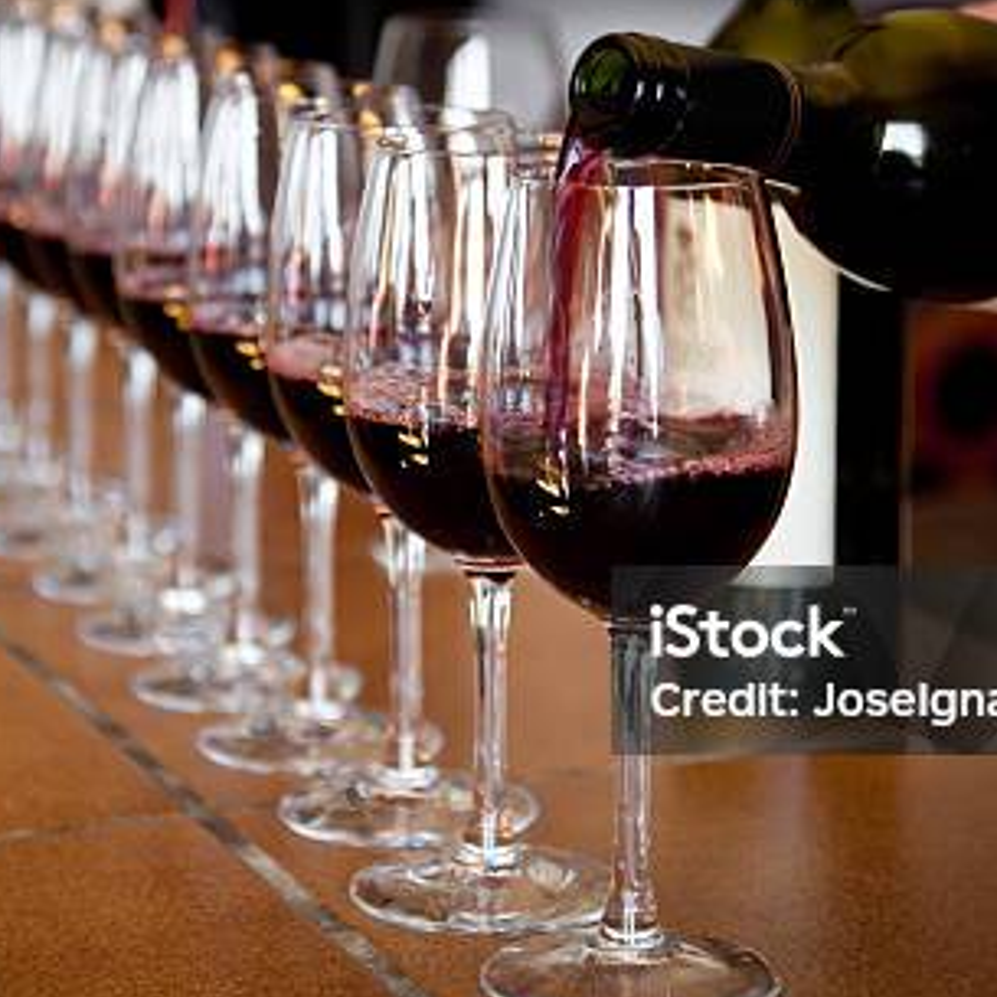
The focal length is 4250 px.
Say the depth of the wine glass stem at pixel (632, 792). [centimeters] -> 106.2 cm
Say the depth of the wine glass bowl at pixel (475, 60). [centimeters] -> 150.6 cm
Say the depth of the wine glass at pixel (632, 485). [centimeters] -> 103.9 cm
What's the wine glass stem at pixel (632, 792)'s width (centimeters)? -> 0.9 cm
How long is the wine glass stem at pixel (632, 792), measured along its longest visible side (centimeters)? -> 8.1 cm
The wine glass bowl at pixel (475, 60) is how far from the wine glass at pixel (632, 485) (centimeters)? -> 49.0 cm
